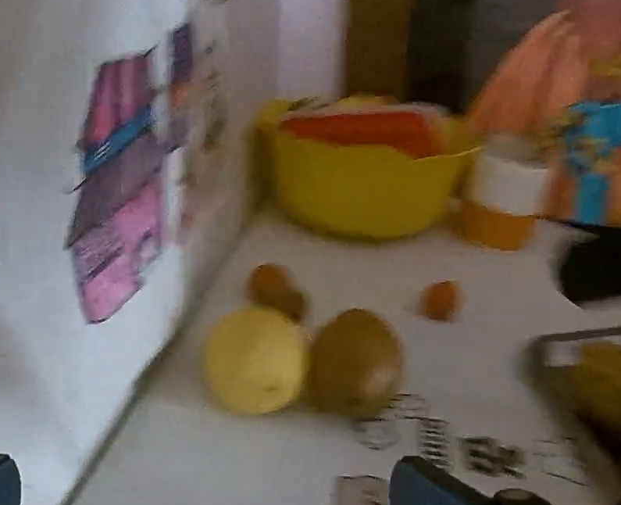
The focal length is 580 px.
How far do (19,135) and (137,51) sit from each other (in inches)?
3.05

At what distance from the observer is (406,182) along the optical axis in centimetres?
48.0

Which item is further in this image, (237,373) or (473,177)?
(473,177)

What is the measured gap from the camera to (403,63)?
2.094ft

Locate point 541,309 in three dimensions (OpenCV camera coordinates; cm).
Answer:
(19.8, 4.3, 46.4)

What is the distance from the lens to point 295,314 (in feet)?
1.291

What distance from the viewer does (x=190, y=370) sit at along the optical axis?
0.337 metres

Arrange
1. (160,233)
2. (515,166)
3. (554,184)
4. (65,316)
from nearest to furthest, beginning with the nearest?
(65,316) < (160,233) < (515,166) < (554,184)

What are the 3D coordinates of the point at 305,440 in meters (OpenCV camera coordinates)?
(-0.001, 0.099, 0.297)

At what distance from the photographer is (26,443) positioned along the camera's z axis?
0.177 m

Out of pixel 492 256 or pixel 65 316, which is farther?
pixel 492 256

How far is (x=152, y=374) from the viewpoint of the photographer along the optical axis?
329 mm

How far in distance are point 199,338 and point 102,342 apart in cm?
13.5

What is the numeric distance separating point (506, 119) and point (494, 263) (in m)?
0.439

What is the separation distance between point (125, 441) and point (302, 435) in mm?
94

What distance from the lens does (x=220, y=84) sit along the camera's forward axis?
0.383 m

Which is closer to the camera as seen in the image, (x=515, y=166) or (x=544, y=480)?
(x=544, y=480)

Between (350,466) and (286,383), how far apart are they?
5.5 centimetres

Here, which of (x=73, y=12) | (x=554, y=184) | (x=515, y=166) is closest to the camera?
(x=73, y=12)

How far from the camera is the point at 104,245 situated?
0.230 m

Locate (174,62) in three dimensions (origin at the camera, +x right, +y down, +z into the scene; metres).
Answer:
(-0.061, -0.091, 0.259)

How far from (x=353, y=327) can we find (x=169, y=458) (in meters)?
0.120

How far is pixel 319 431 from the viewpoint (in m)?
0.304
